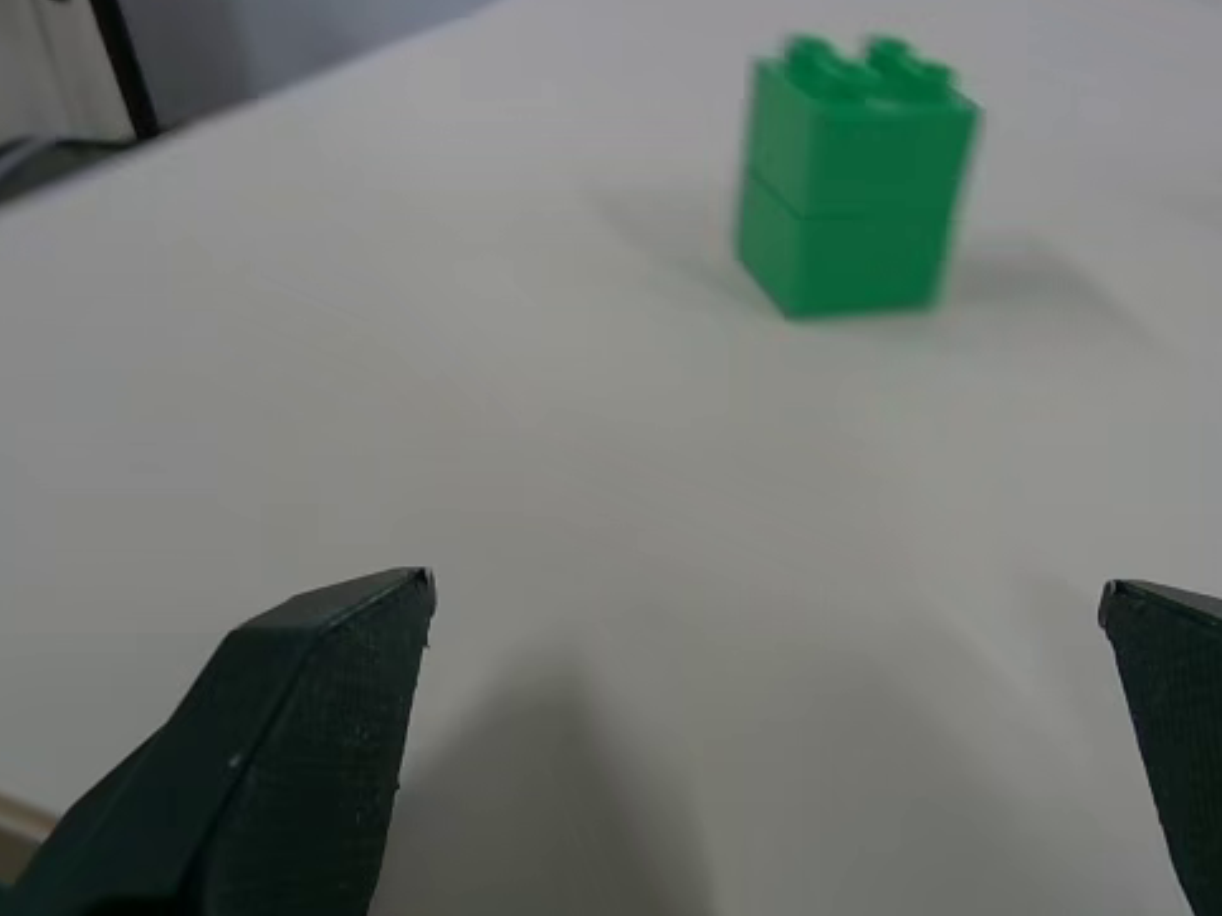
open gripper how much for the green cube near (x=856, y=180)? I'd put it at 4.4 cm.
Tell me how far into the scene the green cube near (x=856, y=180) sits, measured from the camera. Somewhere near 18.2 cm.
